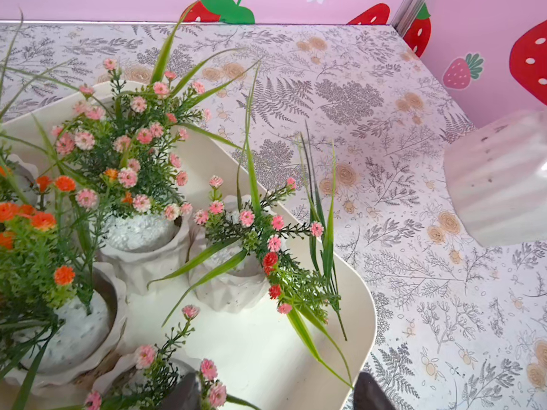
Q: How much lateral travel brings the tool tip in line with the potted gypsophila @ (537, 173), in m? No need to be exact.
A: 0.17 meters to the right, roughly.
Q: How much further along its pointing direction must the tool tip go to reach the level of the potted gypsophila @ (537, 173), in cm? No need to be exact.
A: Approximately 13 centimeters.
